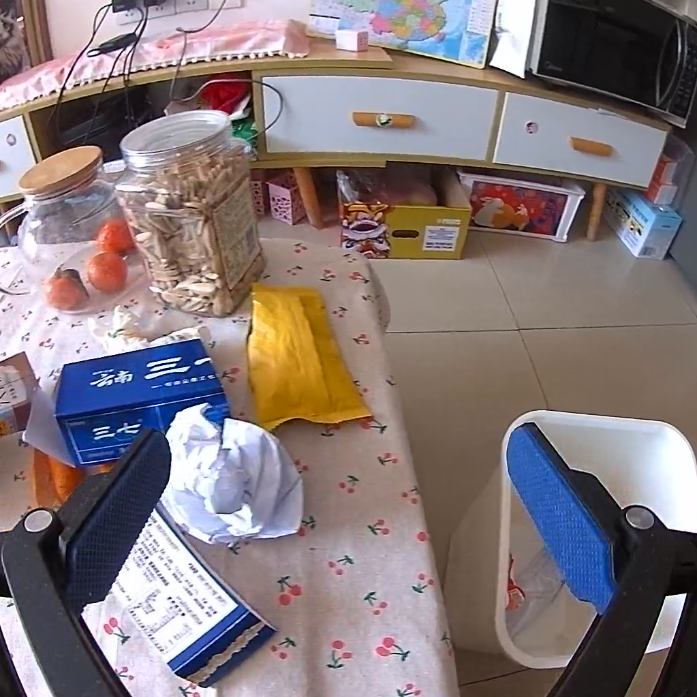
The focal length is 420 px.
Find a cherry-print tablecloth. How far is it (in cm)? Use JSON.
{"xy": [348, 601], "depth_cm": 19.7}
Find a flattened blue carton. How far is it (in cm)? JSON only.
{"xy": [184, 601], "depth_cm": 17.2}
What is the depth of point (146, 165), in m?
0.258
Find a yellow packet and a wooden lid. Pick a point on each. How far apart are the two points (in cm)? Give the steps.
Yellow packet: pixel (300, 362), depth ≈ 29.0 cm
Wooden lid: pixel (61, 171), depth ≈ 28.8 cm
Difference in the image plane ≈ 26.3 cm
Depth difference = 29.0 − 28.8 = 0.2 cm
Straight-line distance = √(difference in the image plane² + depth difference²) = √(26.3² + 0.2²) = 26.3 cm
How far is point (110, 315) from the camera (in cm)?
34.2
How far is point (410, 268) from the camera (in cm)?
90.1
